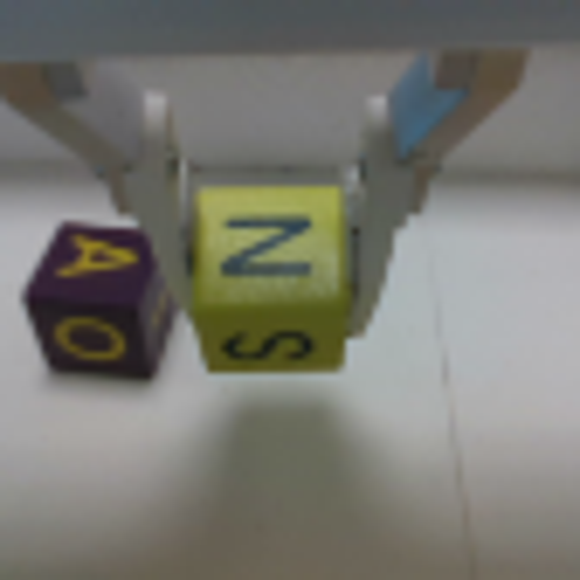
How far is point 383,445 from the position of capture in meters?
0.222

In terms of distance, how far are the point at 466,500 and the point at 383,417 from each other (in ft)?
0.116

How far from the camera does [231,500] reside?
209 mm

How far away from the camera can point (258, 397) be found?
9.24 inches

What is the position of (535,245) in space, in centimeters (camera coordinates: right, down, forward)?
(9.4, -1.8, 28.7)

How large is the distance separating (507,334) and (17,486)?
165 mm

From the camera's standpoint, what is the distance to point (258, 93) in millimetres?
297

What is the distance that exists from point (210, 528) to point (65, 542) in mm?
39

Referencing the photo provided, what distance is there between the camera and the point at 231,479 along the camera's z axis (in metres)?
0.213

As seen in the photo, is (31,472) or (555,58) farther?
(555,58)

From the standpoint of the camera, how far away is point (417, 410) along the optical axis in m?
0.231

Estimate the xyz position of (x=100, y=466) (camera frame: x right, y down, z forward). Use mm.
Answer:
(-58, 52, 216)

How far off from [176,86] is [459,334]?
0.151 metres

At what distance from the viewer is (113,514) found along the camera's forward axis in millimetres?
205

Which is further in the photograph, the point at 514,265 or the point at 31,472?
the point at 514,265

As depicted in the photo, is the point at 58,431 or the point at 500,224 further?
the point at 500,224

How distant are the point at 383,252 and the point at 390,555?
0.287 ft

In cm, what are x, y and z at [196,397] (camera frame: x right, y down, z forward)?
(-3.2, 3.4, 23.4)

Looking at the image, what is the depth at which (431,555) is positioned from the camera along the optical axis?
0.197 metres

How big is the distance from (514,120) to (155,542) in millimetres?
217

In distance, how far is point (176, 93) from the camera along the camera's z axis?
298 mm
